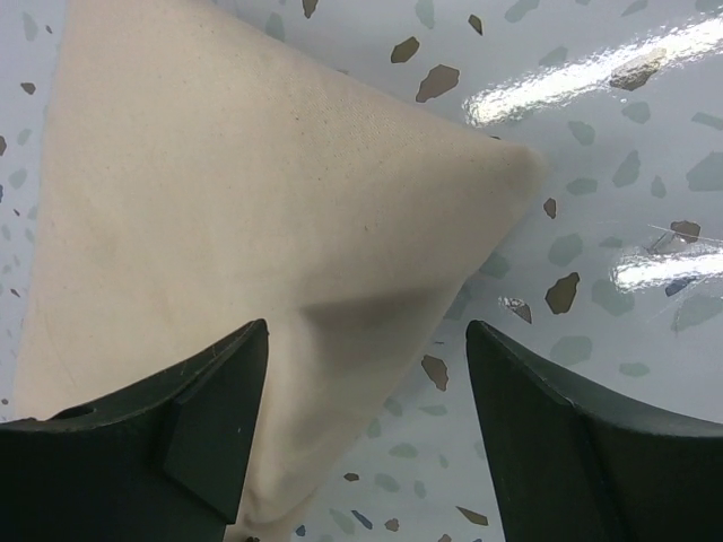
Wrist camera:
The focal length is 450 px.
Tell me the distance between the surface at x=81, y=208 and the surface at x=443, y=193.
(a) 8.8 cm
(b) 15.7 cm
b
So how far away from us is the surface at x=626, y=68 in this picture?
(a) 16.8 cm
(b) 35.9 cm
a
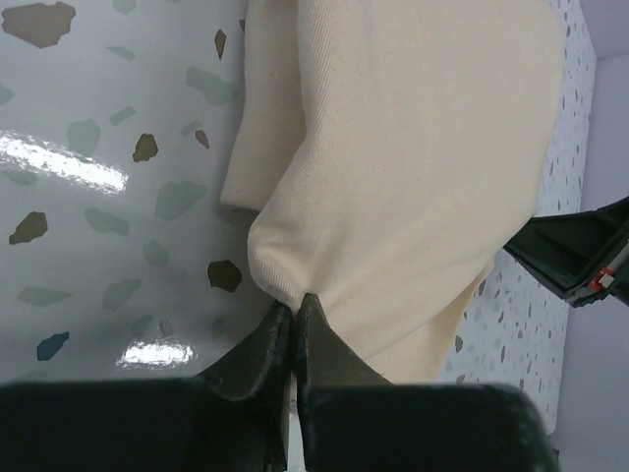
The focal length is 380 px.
Tell me the distance between the surface at x=137, y=298 and the surface at x=420, y=365.
(a) 21.7 cm
(b) 10.3 cm
(c) 4.9 cm
(d) 2.3 cm
a
So how far away from us is the surface at x=312, y=115 in this picture?
(a) 13.6 cm
(b) 9.6 cm
a
